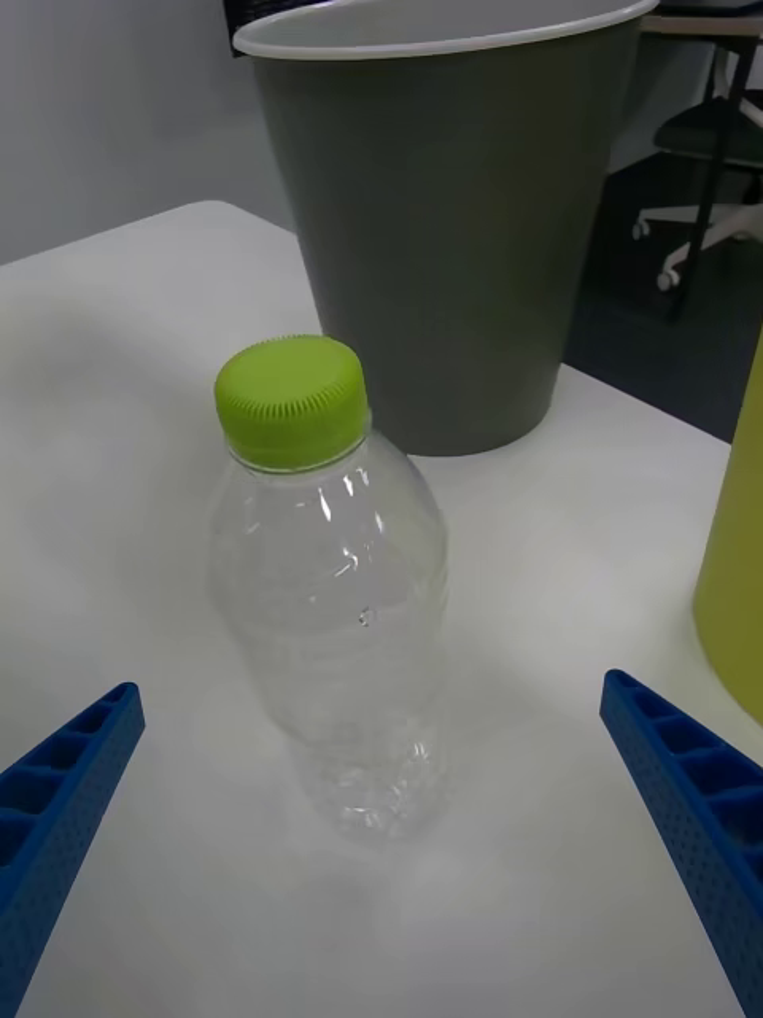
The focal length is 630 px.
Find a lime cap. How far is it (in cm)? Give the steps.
Location: (286, 404)
Edges: (218, 416), (365, 391)
Span in the image = √((365 - 218)² + (416 - 391)²) = 149 px
True span ≈ 3.0 cm
Depth = focal length · true span / span in the image = 630 · 3.0 / 149 = 12.7 cm
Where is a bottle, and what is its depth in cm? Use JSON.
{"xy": [333, 570], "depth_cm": 13.7}
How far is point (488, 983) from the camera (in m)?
0.215
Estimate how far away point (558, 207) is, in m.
0.307
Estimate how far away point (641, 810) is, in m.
0.250
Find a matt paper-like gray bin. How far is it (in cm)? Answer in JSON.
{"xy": [445, 199], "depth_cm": 28.8}
